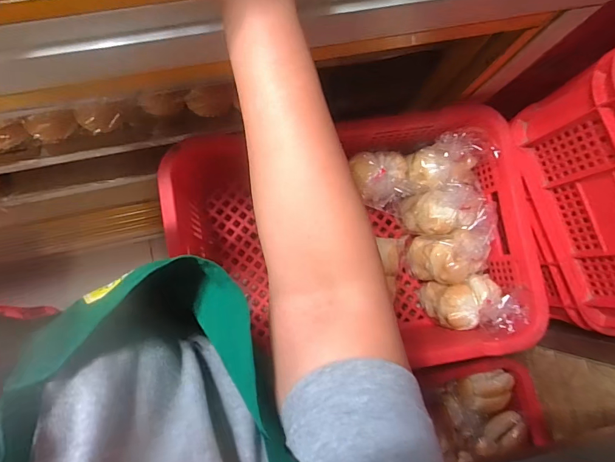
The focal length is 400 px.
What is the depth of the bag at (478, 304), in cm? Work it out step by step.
Opposite edges: (419, 302), (523, 308)
Actual size ≈ 17.2 cm
Apparent size = √((523 - 419)² + (308 - 302)²) = 104 px
Distance = focal length × actual size / apparent size = 400 × 17.2 / 104 = 66.2 cm
